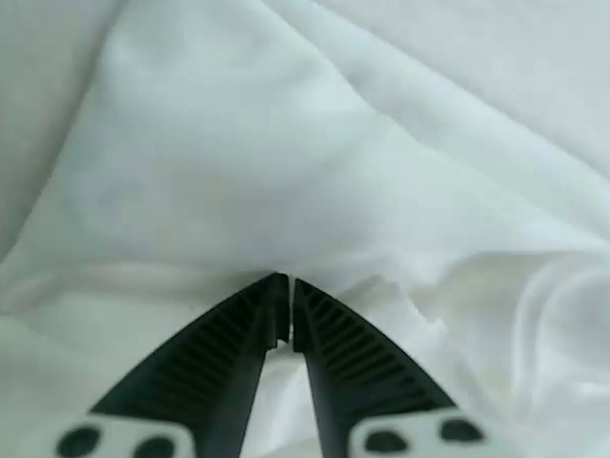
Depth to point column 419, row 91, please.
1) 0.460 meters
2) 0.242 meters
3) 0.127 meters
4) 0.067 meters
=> 3) 0.127 meters
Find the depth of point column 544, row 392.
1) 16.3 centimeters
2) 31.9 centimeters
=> 1) 16.3 centimeters
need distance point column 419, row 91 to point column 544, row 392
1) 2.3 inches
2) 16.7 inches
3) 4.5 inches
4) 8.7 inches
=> 3) 4.5 inches
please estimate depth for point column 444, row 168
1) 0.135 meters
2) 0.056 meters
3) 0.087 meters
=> 1) 0.135 meters
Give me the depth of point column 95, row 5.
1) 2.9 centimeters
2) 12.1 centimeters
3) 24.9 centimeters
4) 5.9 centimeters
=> 2) 12.1 centimeters
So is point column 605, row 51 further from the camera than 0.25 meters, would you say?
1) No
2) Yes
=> 1) No
